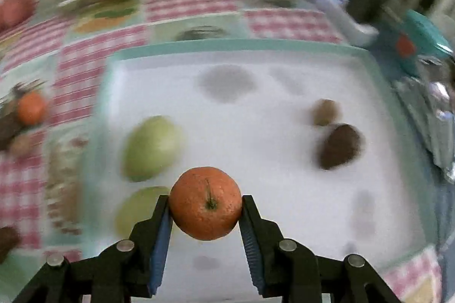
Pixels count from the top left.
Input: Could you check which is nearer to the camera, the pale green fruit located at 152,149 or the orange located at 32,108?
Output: the pale green fruit
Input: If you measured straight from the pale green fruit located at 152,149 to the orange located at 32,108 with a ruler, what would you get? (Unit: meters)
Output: 0.149 m
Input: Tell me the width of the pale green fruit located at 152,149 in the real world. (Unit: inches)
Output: 2.0 in
